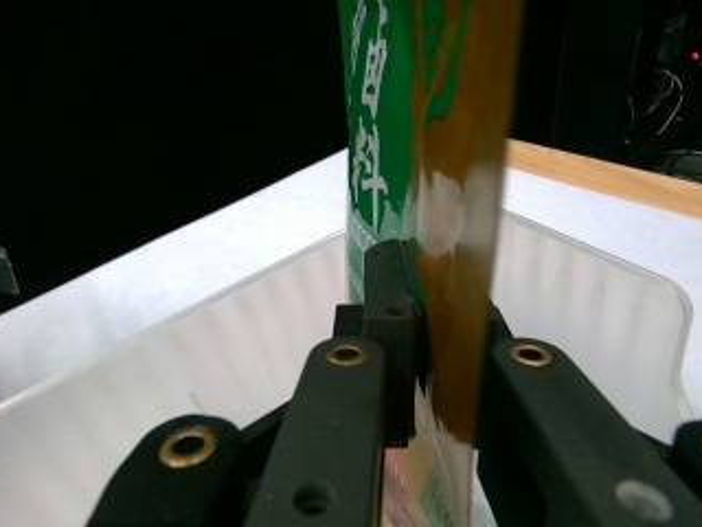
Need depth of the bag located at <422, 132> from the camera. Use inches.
about 3.1 inches
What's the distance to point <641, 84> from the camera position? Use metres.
about 1.500 metres
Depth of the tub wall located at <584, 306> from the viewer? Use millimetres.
about 178 millimetres
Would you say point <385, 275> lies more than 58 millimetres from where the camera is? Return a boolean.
true
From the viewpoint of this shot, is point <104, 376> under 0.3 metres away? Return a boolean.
true
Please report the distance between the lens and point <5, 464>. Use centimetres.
about 16.6 centimetres
